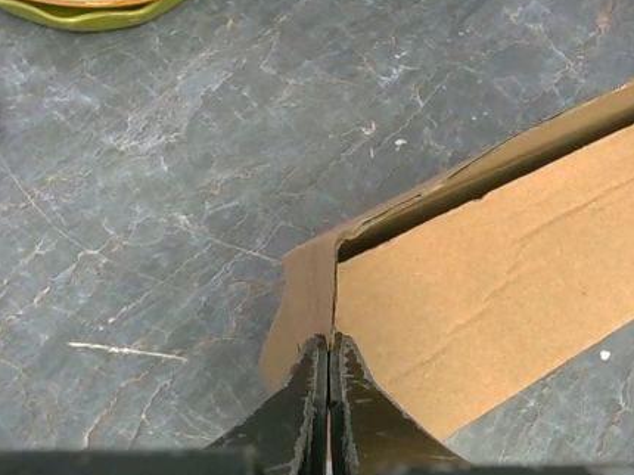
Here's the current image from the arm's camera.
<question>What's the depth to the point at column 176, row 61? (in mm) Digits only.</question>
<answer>416</answer>
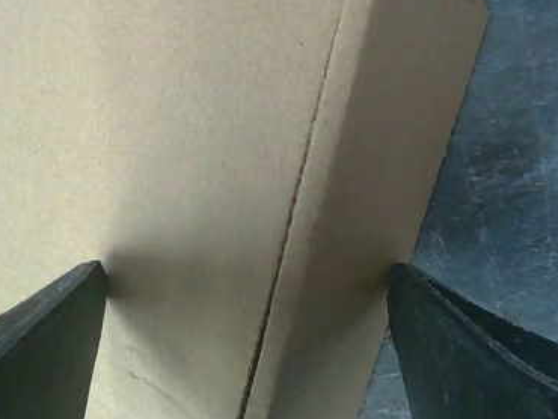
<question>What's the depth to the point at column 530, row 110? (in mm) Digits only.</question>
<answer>139</answer>
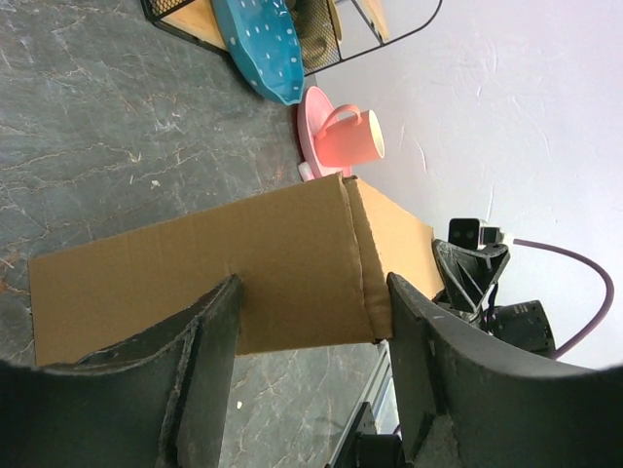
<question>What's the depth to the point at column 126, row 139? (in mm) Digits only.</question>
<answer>278</answer>
